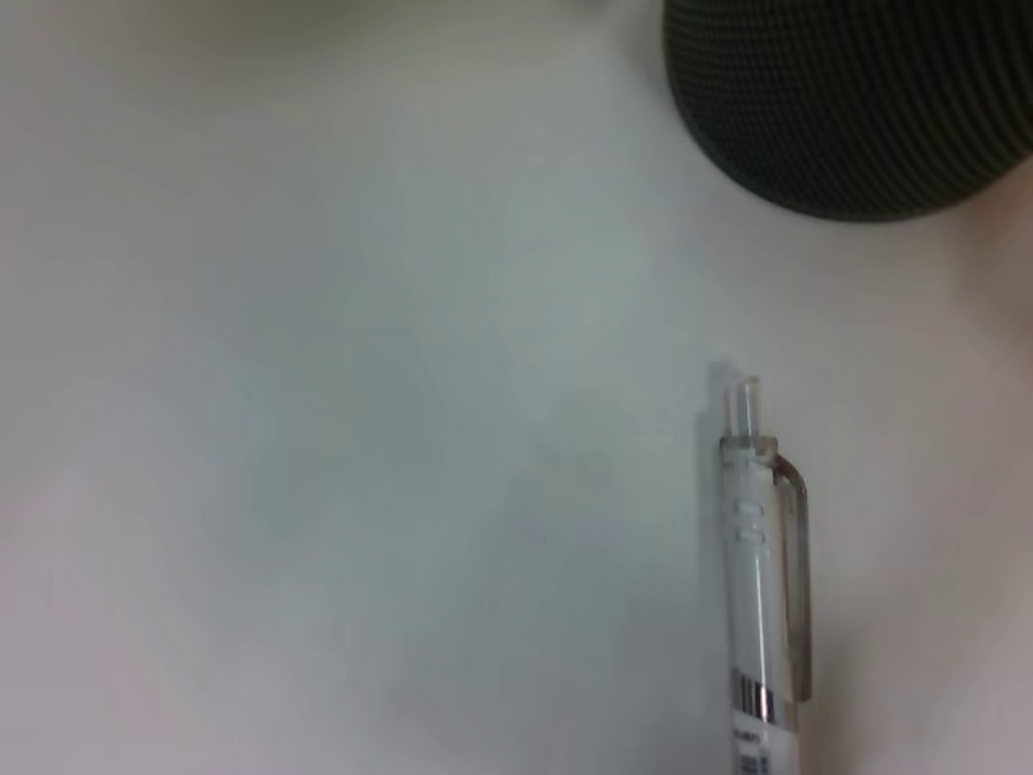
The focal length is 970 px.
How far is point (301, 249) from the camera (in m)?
0.20
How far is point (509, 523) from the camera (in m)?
0.19
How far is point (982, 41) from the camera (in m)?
0.11
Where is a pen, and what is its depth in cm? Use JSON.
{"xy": [762, 485], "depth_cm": 18.5}
